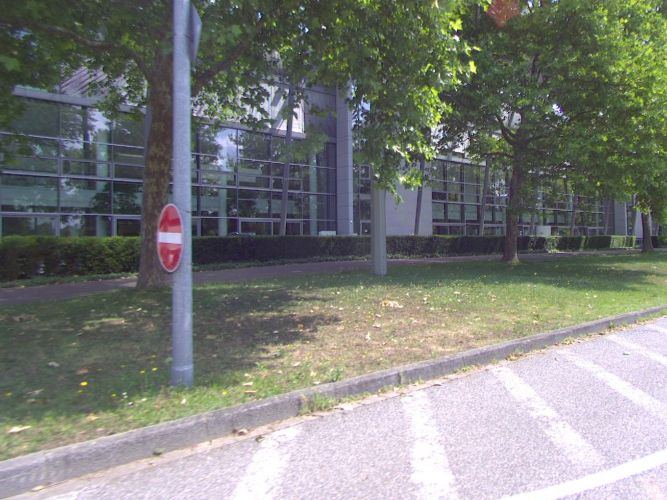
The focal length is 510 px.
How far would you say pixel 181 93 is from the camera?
4.62m

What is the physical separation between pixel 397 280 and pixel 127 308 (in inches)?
258

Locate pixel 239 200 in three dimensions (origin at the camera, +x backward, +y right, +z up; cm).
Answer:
(-3610, -659, 336)

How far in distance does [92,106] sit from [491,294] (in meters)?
14.1

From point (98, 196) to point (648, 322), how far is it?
2901 centimetres

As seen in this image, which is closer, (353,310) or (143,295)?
(353,310)

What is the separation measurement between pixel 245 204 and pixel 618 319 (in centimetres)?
3123

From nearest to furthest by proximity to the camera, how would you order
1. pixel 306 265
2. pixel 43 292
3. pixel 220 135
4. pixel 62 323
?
pixel 62 323 < pixel 43 292 < pixel 306 265 < pixel 220 135

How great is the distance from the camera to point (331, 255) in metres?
23.3

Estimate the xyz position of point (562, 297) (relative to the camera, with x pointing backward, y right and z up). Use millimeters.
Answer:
(-10549, 4892, -973)

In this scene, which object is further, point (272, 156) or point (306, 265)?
point (272, 156)

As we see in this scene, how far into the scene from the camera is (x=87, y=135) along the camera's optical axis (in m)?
34.8

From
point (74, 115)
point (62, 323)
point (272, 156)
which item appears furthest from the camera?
point (272, 156)

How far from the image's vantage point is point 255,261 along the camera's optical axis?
21004 millimetres

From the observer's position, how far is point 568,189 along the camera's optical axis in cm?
1388

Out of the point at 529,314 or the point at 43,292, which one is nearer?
the point at 529,314

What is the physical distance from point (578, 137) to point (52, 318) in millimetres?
13433

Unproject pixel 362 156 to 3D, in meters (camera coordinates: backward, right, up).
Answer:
(-8.22, 0.48, 1.48)

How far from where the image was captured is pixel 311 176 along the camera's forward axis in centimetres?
4083

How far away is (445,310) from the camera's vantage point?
8932mm

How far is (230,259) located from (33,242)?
667cm

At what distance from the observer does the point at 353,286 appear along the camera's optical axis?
40.4 ft

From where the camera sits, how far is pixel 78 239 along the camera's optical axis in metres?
42.2
